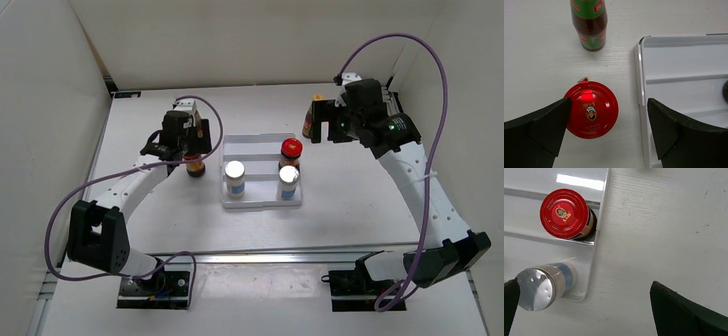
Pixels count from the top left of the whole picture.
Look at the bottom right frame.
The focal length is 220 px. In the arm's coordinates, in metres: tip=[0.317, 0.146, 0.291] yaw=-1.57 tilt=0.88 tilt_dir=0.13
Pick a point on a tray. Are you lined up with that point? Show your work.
Tray: at (526, 172)
Going straight down, the gripper lands at: (612, 266)
Error right in the image ~ -0.170 m
Error up in the image ~ 0.184 m
Image right, in the arm's axes = (cos(yaw), sin(yaw)) = (cos(-1.57), sin(-1.57)) = (0.001, -1.000)
Image up, in the arm's axes = (-sin(yaw), cos(yaw)) = (1.000, 0.001)
Move = error right * image right + error up * image up = -0.170 * (0.001, -1.000) + 0.184 * (1.000, 0.001) = (0.184, 0.170) m
Target = tip + move = (0.317, 0.146) + (0.184, 0.170) = (0.501, 0.316) m
Distance to move = sqrt(0.184**2 + 0.170**2) = 0.251 m
Lined up (within 0.02 m)? 0.251 >= 0.02, so no
